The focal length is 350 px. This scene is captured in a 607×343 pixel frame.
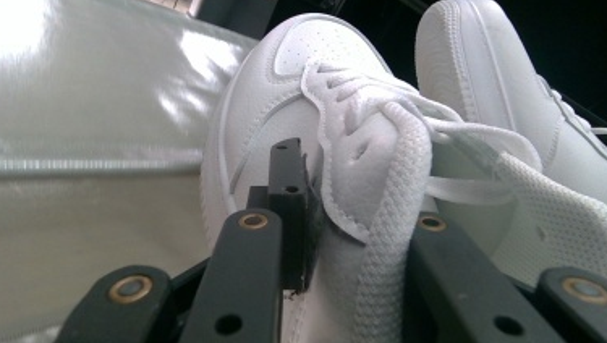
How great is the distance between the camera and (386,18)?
1430 mm

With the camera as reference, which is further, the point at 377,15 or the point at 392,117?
the point at 377,15

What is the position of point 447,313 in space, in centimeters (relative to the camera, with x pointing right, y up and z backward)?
(2.3, -2.3, -5.6)

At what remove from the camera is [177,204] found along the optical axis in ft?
1.473

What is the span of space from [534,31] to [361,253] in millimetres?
1376

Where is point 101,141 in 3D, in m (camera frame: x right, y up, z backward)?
(-0.253, 0.037, -0.435)

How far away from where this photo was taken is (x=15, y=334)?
261 millimetres

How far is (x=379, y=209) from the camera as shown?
0.079m

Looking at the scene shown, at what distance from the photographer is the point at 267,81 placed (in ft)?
0.529

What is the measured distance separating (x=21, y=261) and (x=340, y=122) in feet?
1.105

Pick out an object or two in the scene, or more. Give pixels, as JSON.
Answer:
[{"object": "lace eyelets", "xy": [360, 151]}]

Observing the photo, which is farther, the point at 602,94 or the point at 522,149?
the point at 602,94

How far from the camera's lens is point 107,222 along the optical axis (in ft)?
1.233

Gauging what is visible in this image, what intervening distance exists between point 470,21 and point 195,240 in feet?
1.169

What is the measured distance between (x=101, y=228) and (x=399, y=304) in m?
0.373

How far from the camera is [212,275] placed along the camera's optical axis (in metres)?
0.060

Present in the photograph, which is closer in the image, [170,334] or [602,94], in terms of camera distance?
[170,334]

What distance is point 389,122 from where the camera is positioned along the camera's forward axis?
3.66 inches
